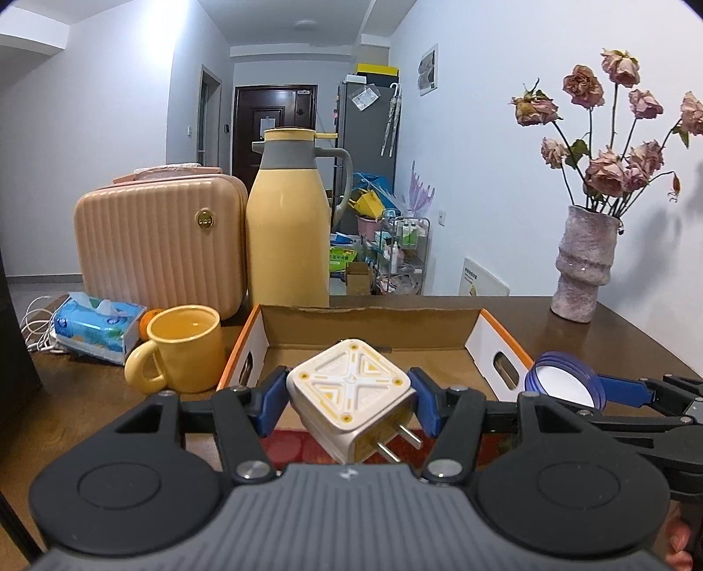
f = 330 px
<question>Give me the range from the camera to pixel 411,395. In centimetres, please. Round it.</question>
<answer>12 centimetres</answer>
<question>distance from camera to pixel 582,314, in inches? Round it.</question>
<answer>23 inches</answer>
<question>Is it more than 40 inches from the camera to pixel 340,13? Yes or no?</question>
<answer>yes</answer>
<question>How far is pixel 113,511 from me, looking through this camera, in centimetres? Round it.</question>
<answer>4 centimetres</answer>
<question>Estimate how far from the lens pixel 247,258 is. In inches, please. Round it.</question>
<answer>20 inches</answer>
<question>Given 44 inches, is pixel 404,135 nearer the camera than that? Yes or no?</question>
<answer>no</answer>
